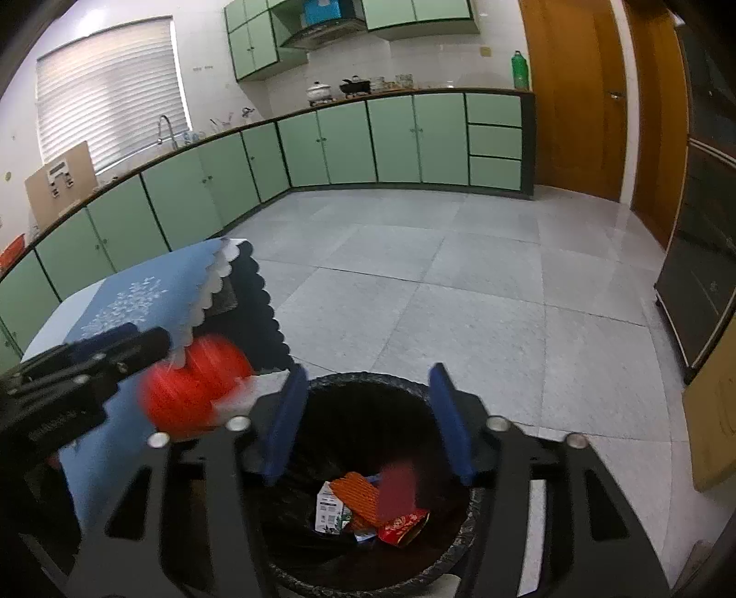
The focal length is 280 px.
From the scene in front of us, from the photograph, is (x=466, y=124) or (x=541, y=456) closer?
(x=541, y=456)

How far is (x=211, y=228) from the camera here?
5.992 feet

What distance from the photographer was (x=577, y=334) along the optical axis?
0.735m

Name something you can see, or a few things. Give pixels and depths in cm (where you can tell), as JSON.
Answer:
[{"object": "black-lined trash bin", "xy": [368, 382], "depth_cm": 40.2}, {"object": "blurred red plastic bag", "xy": [194, 390]}, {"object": "red packet", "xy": [405, 526], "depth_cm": 35.7}]

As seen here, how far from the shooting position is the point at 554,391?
2.000 feet

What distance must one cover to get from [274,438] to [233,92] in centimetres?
319.8

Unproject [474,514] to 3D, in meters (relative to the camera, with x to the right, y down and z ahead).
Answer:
(0.118, 0.238, 0.231)

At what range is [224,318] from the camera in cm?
52.0

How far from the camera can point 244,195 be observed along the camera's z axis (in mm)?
2021

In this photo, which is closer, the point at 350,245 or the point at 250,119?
the point at 350,245

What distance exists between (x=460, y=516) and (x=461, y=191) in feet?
6.478

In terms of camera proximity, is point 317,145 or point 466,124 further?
point 317,145

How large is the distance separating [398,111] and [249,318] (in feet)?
5.949

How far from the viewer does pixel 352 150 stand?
1.994 meters

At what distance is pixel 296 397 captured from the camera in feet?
0.318

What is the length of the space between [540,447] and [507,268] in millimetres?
1137

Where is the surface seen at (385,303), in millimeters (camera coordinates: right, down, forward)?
(59, 8, 1014)

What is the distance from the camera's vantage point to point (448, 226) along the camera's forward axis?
4.703 ft
